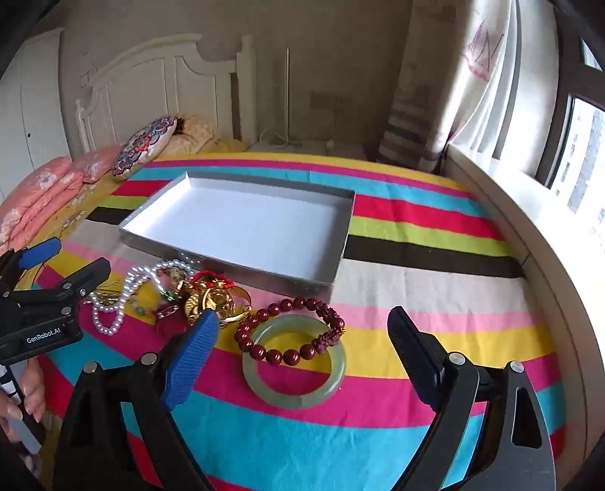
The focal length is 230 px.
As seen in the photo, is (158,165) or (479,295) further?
(158,165)

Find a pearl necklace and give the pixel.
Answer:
(126, 287)

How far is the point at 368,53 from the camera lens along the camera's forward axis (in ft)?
2.382

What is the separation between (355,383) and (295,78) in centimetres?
113.3

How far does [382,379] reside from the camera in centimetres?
15.9

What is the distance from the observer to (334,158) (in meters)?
0.480

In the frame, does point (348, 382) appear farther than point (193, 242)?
No

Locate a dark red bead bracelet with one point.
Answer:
[291,357]

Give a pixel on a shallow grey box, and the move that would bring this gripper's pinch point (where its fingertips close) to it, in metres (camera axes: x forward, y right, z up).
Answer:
[234, 269], offset (0.078, -0.065, 0.019)

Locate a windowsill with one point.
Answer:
(529, 234)

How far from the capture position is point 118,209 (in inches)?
13.07

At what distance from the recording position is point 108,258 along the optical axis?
24.2cm

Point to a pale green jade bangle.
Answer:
(295,400)

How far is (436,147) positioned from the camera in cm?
49.9

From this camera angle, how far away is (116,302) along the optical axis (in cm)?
19.0

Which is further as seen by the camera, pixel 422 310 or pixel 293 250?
pixel 293 250

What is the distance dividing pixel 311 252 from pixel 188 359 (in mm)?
194

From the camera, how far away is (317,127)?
3.310ft

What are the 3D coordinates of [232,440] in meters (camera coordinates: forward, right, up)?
(0.120, -0.052, -0.137)

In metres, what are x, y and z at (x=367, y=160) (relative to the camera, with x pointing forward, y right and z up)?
(0.890, 0.260, 0.370)

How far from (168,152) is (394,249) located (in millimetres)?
953

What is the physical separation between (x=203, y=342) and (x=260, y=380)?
0.074 metres
